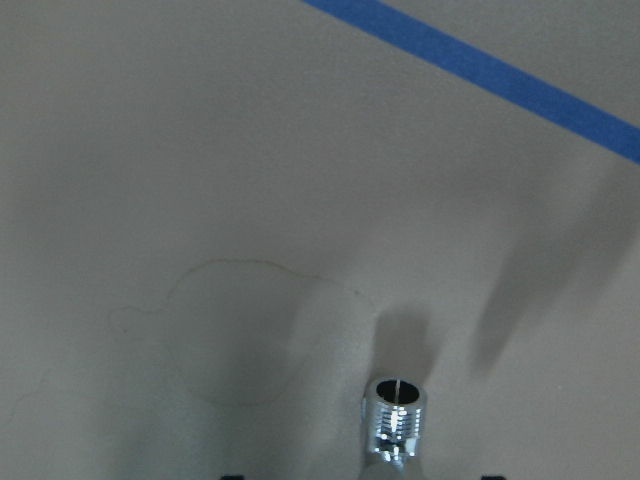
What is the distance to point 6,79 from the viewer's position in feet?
0.538

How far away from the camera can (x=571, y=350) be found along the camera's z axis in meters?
0.179

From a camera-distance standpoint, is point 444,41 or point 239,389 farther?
point 239,389

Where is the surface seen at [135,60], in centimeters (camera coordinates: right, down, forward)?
(-6.4, -6.2, 15.9)

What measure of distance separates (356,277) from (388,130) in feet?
0.183

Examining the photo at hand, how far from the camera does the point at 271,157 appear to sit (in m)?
0.166

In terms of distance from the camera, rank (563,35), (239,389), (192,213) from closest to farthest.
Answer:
(563,35) < (192,213) < (239,389)

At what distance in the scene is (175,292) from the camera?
0.183 meters

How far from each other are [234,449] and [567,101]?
19.0cm

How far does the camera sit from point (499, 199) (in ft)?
0.539

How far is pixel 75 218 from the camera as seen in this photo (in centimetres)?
17.7

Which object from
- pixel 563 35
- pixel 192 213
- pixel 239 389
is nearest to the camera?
pixel 563 35

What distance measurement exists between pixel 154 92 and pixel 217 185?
39 mm

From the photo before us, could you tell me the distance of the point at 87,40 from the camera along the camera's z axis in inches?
6.23

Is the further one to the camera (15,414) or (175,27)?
(15,414)

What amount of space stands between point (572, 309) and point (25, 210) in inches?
8.37

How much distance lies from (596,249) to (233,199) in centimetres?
13.4

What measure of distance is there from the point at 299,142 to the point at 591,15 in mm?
102

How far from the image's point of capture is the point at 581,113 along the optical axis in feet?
0.506

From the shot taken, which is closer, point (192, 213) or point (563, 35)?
point (563, 35)

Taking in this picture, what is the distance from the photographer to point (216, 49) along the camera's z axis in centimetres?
15.6

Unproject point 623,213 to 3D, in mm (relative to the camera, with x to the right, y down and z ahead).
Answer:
(107, -9, 163)

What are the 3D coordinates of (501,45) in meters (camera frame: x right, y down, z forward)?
(0.059, -0.063, 0.150)
